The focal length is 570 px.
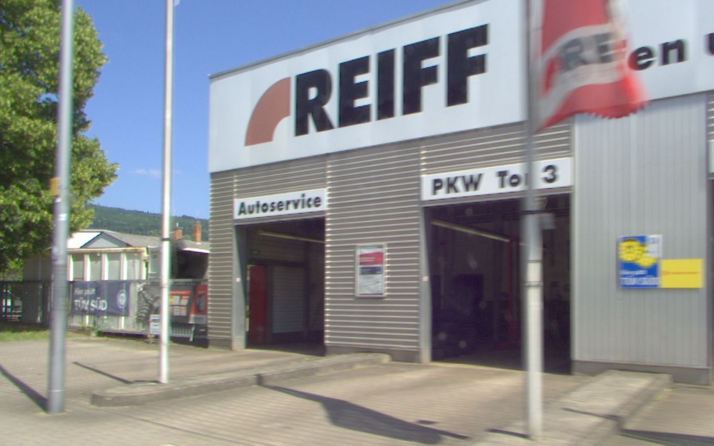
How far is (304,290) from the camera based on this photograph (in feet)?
57.0

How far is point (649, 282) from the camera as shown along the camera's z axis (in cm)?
844

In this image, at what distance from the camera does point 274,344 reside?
1606 centimetres

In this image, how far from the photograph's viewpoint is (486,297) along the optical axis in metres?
20.0

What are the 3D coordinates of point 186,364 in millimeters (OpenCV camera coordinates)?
(-3271, 2655, 11329)

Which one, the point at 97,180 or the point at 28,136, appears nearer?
the point at 28,136

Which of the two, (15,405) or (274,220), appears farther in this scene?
(274,220)

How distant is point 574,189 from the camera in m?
9.37

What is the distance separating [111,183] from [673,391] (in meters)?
19.7

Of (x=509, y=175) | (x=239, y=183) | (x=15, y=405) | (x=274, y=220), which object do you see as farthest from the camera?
(x=239, y=183)

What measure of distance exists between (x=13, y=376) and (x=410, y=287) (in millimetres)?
6827

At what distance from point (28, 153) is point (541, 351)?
702 inches

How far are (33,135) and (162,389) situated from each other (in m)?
12.2

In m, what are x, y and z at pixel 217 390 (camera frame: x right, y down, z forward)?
(-1.90, 2.22, 7.93)

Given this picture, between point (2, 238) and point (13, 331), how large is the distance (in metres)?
3.02

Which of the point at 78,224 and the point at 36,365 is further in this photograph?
the point at 78,224

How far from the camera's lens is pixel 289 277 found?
1693cm

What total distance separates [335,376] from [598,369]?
14.2 feet

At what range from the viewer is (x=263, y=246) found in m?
16.2

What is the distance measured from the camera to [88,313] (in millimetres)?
18647

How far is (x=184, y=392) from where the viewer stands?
7.55 metres

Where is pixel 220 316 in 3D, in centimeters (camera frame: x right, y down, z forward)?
(-337, 228, 1459)

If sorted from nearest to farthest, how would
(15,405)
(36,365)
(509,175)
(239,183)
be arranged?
(15,405), (509,175), (36,365), (239,183)
